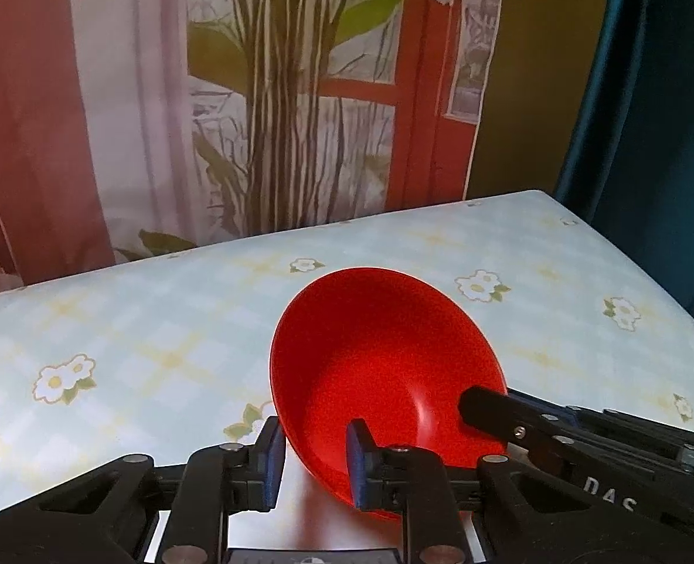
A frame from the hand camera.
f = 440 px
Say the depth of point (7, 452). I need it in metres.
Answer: 0.182 metres.
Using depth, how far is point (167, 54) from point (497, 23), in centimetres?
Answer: Estimated: 29.6 centimetres.
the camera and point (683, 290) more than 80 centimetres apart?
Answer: nope
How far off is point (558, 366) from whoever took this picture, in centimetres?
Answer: Roughly 27.0 centimetres from the viewpoint.
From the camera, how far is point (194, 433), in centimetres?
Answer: Depth: 21.2 centimetres.
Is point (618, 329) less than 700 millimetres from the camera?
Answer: yep
